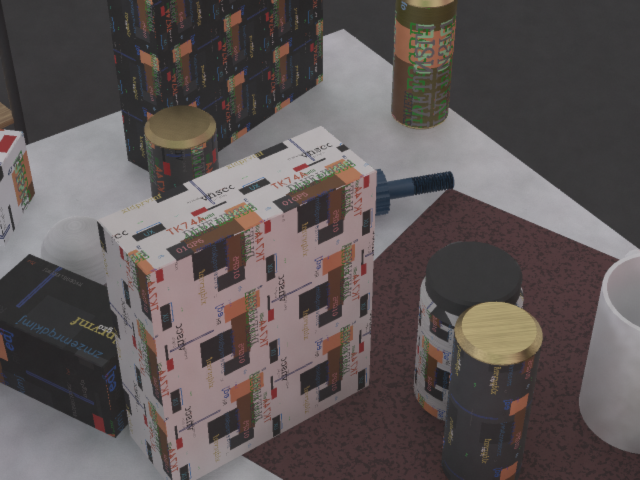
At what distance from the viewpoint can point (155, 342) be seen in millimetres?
720

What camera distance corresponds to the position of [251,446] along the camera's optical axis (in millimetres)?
837

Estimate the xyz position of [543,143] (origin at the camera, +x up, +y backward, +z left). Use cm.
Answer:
(20.1, -255.7, -46.6)

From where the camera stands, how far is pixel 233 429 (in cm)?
81.3

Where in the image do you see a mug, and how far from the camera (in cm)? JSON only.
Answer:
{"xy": [615, 359], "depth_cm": 79.8}

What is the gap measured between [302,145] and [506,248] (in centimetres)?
28.3

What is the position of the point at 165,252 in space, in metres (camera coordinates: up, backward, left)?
(-0.007, -0.698, 0.088)

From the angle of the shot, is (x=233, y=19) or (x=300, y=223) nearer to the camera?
(x=300, y=223)

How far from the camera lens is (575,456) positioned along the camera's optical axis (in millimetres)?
835

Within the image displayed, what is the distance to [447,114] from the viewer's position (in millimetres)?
1131

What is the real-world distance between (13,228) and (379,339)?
32.5 cm

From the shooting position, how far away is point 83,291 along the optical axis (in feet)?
2.816

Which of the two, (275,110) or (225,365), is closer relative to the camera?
(225,365)

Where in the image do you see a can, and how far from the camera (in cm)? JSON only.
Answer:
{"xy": [490, 392], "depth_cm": 73.9}

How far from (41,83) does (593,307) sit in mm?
2008

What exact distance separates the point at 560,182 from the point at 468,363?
177.9 centimetres

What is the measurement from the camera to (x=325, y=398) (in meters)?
0.859

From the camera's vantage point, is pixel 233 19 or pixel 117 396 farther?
pixel 233 19

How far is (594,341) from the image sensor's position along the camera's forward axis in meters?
0.820
